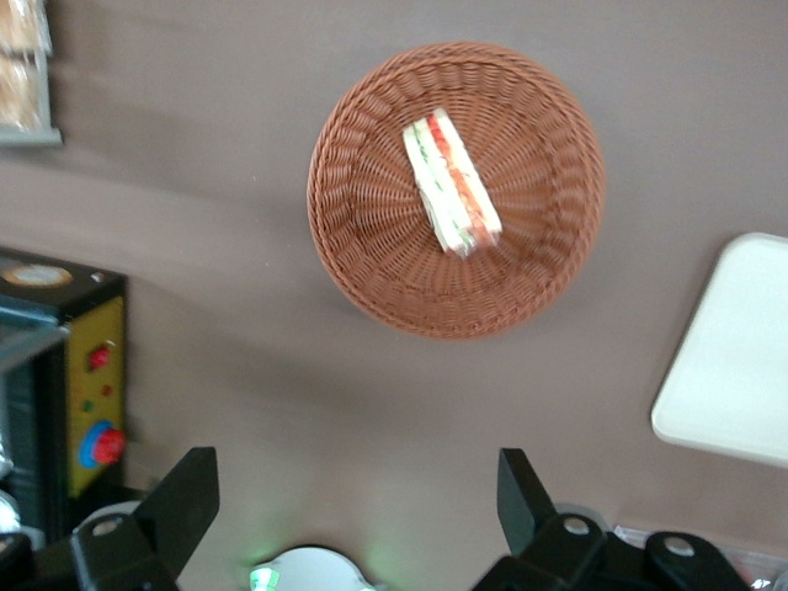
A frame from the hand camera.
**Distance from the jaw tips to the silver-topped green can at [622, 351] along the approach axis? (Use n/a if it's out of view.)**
n/a

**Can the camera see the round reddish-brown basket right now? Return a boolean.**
True

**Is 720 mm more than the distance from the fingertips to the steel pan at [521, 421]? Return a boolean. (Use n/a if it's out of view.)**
n/a

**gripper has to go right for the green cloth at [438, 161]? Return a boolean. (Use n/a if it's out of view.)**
n/a

